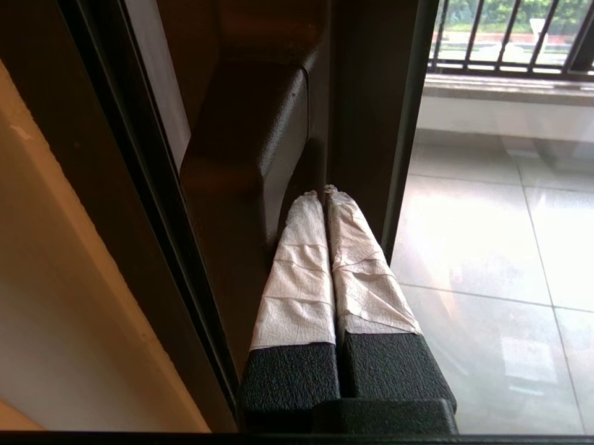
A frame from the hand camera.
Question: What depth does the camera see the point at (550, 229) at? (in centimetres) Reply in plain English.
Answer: The distance between the lens and the point at (550, 229) is 155.1 cm.

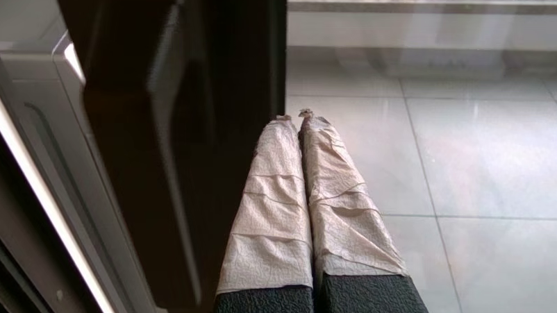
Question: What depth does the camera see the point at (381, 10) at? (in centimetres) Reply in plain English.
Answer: The distance between the lens and the point at (381, 10) is 200.1 cm.

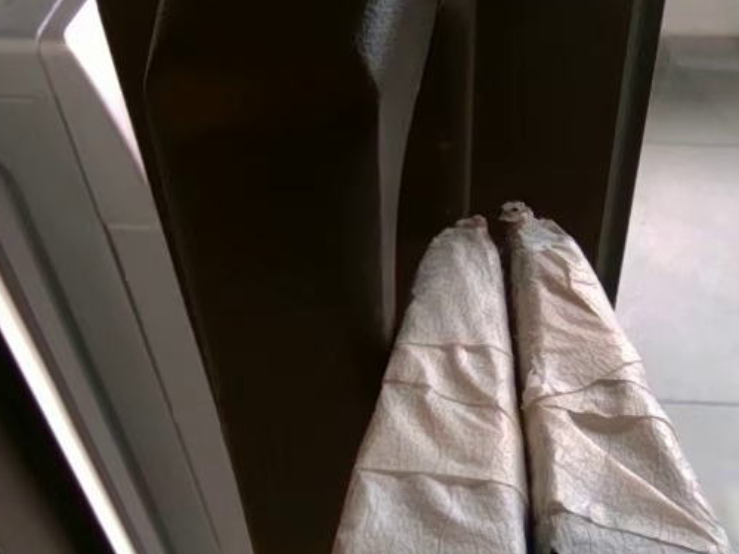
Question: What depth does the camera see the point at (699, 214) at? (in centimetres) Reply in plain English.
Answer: The distance between the lens and the point at (699, 214) is 167.8 cm.

